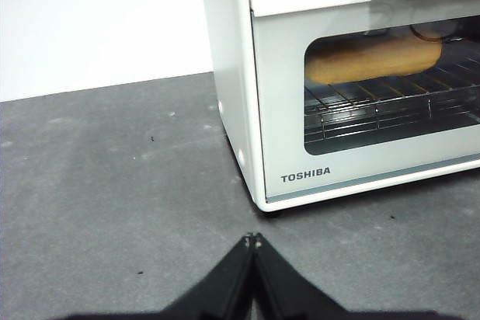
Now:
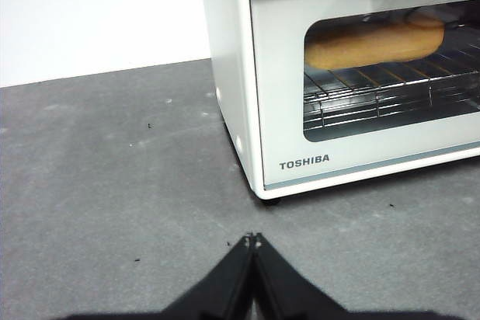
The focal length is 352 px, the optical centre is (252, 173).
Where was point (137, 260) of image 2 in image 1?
[141, 273]
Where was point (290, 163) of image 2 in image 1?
[292, 176]
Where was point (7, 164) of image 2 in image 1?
[12, 177]
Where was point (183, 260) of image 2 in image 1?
[186, 272]
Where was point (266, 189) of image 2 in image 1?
[267, 201]
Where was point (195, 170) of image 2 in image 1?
[197, 182]
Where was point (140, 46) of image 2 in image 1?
[143, 61]
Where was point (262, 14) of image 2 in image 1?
[263, 32]
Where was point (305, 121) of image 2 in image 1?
[306, 134]
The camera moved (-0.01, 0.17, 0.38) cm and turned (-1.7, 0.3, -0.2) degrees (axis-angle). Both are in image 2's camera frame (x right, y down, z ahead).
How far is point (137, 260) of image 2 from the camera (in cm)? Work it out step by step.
In image 1: (141, 273)
Lens distortion: small
With the camera's turn undone = (141, 273) rotated by (1.7, -0.3, 0.2) degrees = (140, 262)
Shift in x = 140 - 137 = 3 px, too small to triangulate
Depth by eye ≈ 27.4 cm
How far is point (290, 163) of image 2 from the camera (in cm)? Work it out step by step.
In image 1: (292, 176)
Lens distortion: small
With the camera's turn undone = (292, 176) rotated by (1.7, -0.3, 0.2) degrees = (290, 166)
Shift in y = 166 - 163 = 3 px, too small to triangulate
Depth by eye ≈ 27.4 cm
